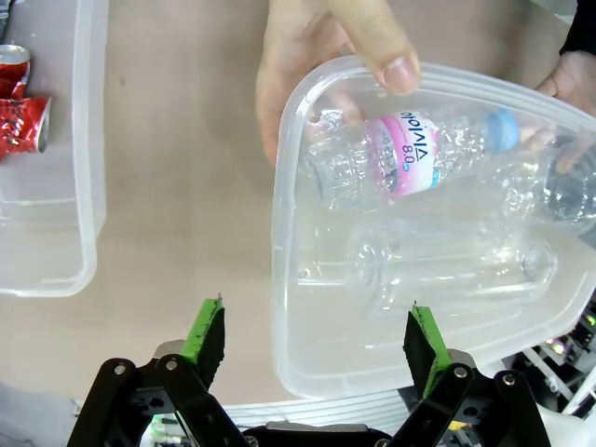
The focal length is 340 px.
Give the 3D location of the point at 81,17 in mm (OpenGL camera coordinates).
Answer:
(-144, 140, -159)

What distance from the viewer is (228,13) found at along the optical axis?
0.25 meters

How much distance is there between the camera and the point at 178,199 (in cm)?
31.4

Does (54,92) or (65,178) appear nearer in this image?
(54,92)

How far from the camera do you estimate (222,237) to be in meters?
0.34

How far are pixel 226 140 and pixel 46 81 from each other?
0.647 feet

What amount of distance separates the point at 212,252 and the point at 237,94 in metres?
0.16

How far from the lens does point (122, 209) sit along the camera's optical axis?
1.002ft

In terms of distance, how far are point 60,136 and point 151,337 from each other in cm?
25.3

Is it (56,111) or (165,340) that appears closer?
(56,111)

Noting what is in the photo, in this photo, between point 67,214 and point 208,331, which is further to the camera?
point 67,214

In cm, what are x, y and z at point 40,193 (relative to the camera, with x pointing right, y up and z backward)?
(-26.8, 3.7, -27.8)

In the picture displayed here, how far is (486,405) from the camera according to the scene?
8.6 centimetres

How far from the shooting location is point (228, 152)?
306 millimetres

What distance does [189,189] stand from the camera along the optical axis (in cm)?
31.2

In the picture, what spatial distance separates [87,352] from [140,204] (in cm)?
23.1

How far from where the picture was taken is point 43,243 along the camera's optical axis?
299mm

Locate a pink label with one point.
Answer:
[399,163]
